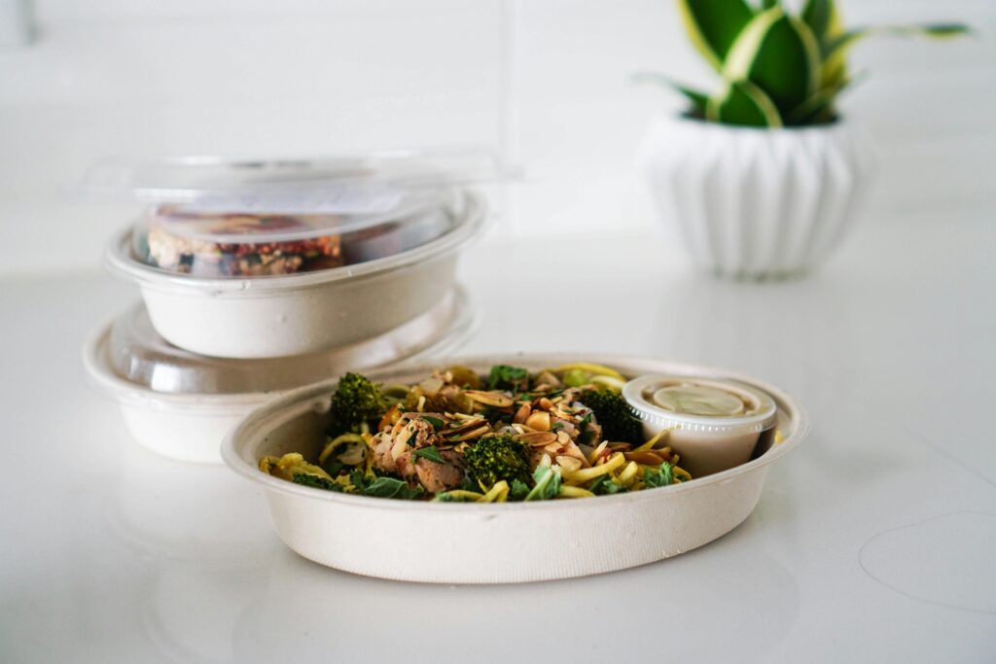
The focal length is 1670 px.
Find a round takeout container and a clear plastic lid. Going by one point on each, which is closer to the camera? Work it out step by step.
Round takeout container: at (496, 525), depth ≈ 63.6 cm
Clear plastic lid: at (288, 210), depth ≈ 78.8 cm
Depths: 63.6 < 78.8
Closer to the camera: round takeout container
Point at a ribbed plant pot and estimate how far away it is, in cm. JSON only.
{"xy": [756, 192], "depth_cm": 100.3}
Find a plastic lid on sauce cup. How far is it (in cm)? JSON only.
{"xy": [700, 403], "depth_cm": 72.3}
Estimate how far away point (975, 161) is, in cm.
124.3
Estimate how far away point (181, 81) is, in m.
1.04
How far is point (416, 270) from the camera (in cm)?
78.9
